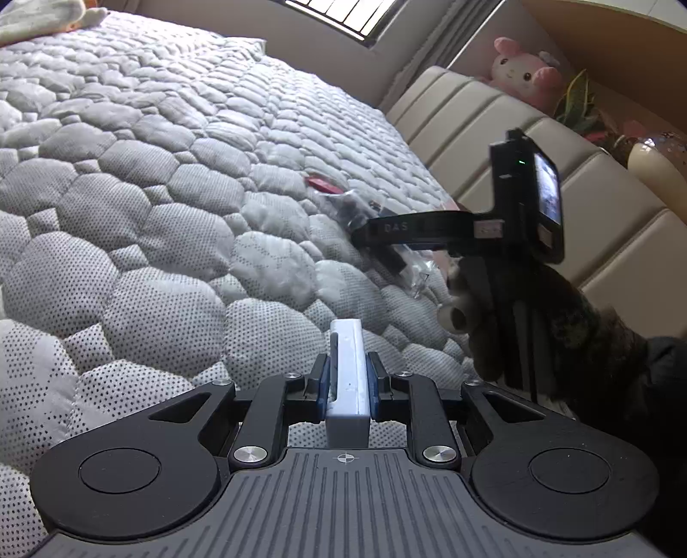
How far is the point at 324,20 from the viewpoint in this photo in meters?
1.53

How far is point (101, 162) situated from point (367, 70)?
81.41 inches

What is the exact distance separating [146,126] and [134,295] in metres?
0.22

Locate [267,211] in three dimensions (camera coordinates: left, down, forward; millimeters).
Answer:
(68, -63, 275)

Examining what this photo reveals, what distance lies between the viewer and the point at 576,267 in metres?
0.42

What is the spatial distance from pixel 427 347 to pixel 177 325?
20.9cm

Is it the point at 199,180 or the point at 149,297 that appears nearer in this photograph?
the point at 149,297

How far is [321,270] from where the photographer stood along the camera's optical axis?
26.6 centimetres

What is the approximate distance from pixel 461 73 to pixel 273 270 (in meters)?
1.36

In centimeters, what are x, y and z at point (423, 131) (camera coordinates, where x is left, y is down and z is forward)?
(-25.7, -48.8, 93.8)

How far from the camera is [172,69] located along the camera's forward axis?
413mm

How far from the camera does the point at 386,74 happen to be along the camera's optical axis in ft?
5.90

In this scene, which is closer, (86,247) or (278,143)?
(86,247)

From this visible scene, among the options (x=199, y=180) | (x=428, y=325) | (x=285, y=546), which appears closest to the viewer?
(x=285, y=546)

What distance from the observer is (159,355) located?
0.459 ft

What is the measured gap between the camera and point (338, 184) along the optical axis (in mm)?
410

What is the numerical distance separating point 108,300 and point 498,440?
0.603 ft

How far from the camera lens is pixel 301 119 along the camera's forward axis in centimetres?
54.9

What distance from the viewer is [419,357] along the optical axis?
0.838ft

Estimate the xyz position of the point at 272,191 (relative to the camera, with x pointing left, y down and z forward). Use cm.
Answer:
(7.4, -9.4, 31.7)

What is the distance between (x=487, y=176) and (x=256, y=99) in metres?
0.52

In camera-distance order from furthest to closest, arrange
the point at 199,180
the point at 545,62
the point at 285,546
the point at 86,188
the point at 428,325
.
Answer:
the point at 545,62, the point at 428,325, the point at 199,180, the point at 86,188, the point at 285,546

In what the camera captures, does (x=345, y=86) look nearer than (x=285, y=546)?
No
